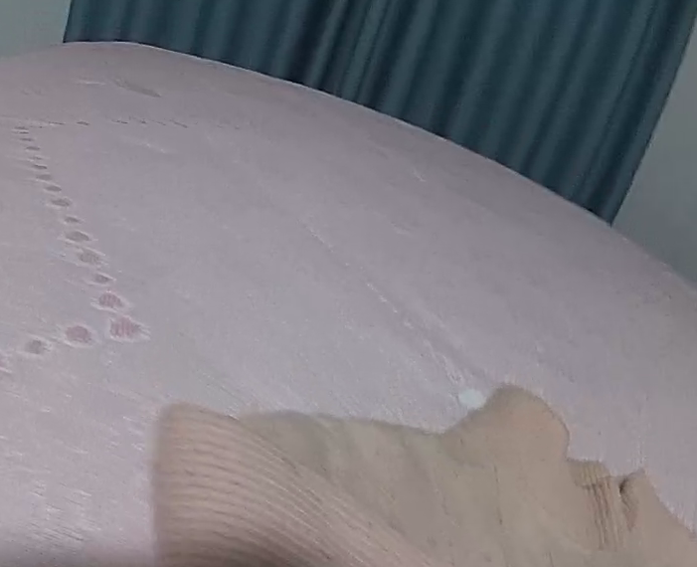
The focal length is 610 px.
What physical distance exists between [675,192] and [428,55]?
970 millimetres

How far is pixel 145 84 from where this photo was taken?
33.88 inches

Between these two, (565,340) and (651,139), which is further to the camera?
(651,139)

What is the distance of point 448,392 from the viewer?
35.0 cm

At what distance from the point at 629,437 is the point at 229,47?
1.780 m

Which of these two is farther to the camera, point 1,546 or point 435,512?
point 435,512

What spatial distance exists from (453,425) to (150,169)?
337 mm

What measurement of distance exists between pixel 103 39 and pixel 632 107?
1.719 meters

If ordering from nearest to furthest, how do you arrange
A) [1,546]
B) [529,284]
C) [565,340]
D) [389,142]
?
[1,546], [565,340], [529,284], [389,142]

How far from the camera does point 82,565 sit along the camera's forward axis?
6.25 inches

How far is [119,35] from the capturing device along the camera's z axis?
1841 millimetres

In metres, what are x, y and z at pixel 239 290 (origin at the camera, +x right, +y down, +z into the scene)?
(-0.064, 0.004, 0.358)

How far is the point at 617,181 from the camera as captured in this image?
6.422 feet

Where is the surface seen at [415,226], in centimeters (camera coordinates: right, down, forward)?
(6.8, -6.0, 62.4)

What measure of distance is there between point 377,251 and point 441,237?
142 millimetres

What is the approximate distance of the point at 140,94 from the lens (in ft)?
2.553

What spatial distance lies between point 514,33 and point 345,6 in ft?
1.710

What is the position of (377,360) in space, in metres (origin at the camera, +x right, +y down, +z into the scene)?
(0.016, 0.043, 0.347)

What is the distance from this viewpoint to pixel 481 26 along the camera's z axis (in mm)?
1814

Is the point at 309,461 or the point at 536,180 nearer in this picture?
the point at 309,461

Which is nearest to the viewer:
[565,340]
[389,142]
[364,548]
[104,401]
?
[364,548]

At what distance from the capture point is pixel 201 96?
871 mm

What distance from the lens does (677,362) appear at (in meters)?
0.681
